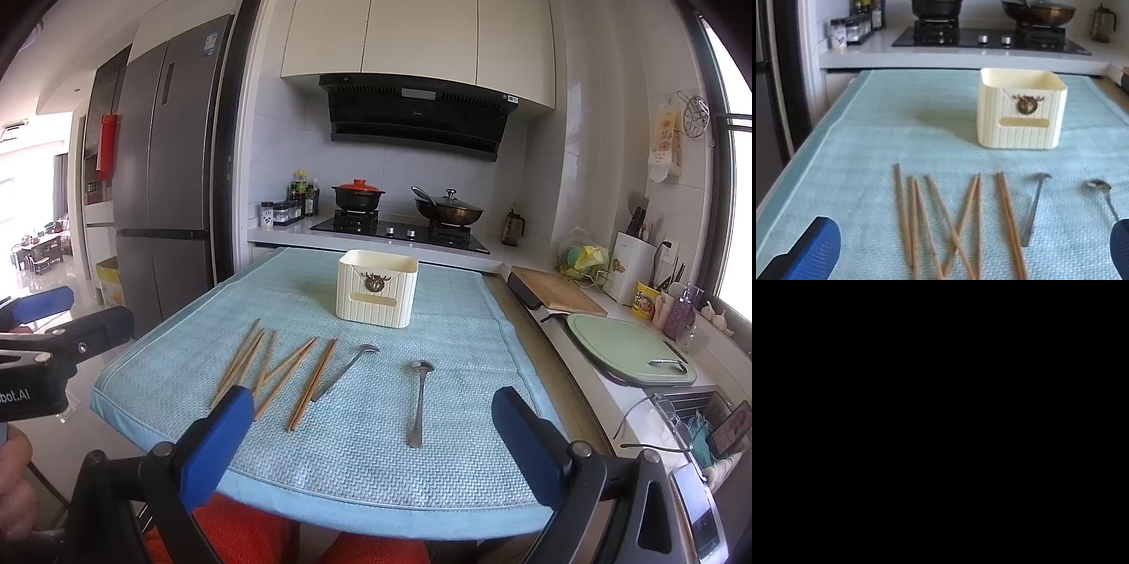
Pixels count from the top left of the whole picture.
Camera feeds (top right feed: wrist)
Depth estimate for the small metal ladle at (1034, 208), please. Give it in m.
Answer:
0.457
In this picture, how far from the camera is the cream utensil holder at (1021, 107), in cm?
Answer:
58.9
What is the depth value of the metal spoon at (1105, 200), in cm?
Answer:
49.3
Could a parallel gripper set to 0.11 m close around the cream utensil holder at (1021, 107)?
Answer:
No
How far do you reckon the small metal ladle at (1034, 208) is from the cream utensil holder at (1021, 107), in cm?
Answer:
20.4
